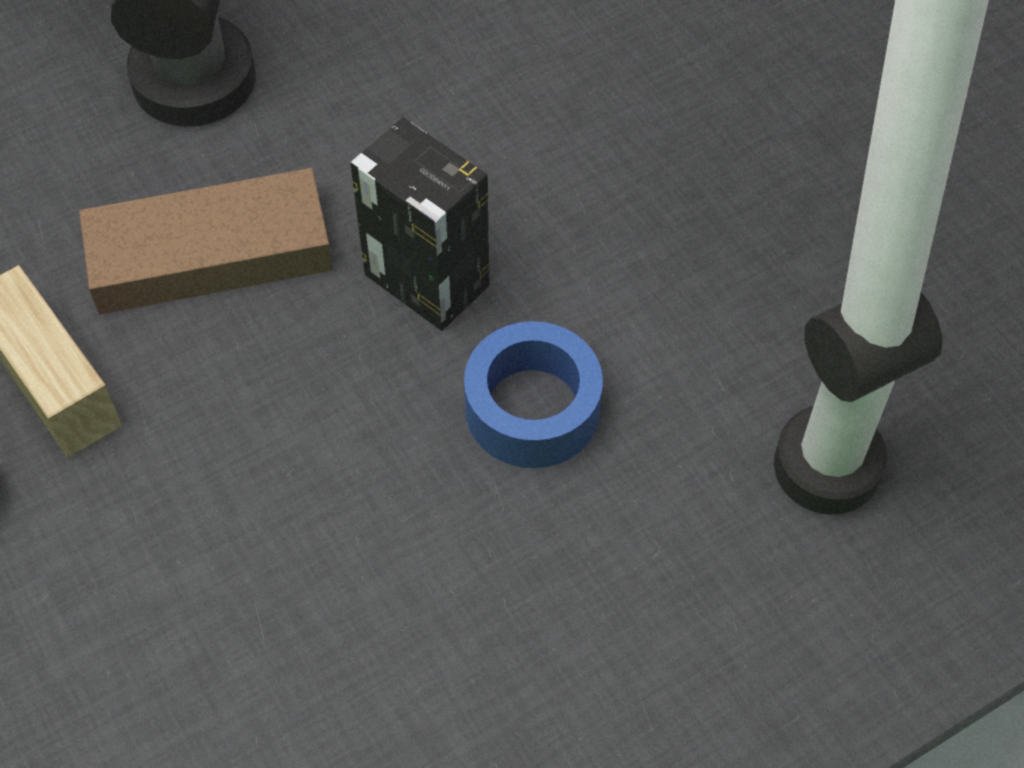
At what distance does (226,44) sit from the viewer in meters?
1.53

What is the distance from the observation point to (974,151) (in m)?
1.52

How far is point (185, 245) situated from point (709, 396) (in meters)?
0.47

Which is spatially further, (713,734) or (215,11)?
(215,11)

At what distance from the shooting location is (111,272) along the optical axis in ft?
4.57

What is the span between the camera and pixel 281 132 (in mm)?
1526

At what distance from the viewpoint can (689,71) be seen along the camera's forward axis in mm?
1566

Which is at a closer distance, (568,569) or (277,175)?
(568,569)

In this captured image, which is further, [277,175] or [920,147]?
[277,175]

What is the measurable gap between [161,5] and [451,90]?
0.951 ft

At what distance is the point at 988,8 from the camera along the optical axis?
161.0 cm

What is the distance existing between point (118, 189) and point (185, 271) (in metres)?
0.15

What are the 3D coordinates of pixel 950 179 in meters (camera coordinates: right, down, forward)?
(0.403, -0.188, 1.500)

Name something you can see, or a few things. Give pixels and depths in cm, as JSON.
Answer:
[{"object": "block", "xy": [51, 368], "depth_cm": 131.1}, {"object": "box", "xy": [422, 222], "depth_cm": 129.2}]

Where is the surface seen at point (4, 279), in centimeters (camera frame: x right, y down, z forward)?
(-42.1, -8.7, 135.5)

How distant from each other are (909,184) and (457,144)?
1.960 feet

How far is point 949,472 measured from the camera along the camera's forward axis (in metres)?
1.34

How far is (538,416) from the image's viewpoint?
136.9 centimetres
